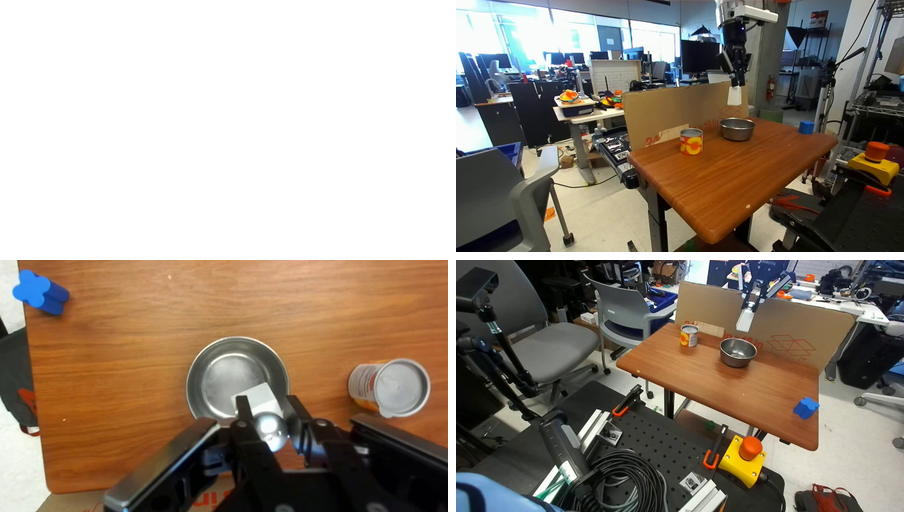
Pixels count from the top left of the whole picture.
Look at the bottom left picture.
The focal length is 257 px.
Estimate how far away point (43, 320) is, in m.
0.33
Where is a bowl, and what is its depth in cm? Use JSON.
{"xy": [227, 373], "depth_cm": 33.3}
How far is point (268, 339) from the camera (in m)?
0.34
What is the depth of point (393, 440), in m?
0.11
